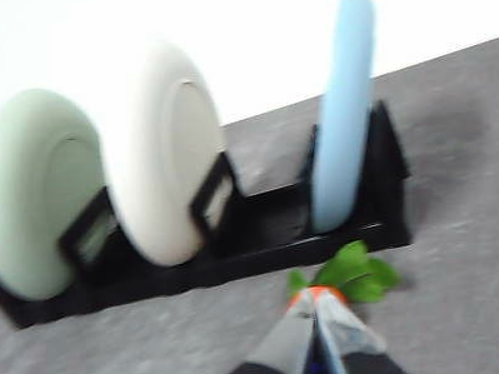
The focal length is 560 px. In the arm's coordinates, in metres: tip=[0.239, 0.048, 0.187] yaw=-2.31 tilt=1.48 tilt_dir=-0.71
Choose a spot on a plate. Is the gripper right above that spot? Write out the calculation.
Plate: at (40, 174)
Where the gripper would land: below the image
Gap right in the image ≈ -0.251 m
Gap up in the image ≈ 0.324 m
Image right, in the arm's axes = (cos(yaw), sin(yaw)) = (cos(-2.31), sin(-2.31)) = (-0.674, -0.739)
Image up, in the arm's axes = (-sin(yaw), cos(yaw)) = (0.739, -0.674)
Move = gap right × image right + gap up × image up = -0.251 × (-0.674, -0.739) + 0.324 × (0.739, -0.674) = (0.409, -0.033) m
Target = tip + move = (0.239, 0.048) + (0.409, -0.033) = (0.648, 0.015) m
Distance to move = √(0.409² + (-0.033)²) = 0.410 m
Lined up (within 0.02 m)? 0.410 ≥ 0.02, so no
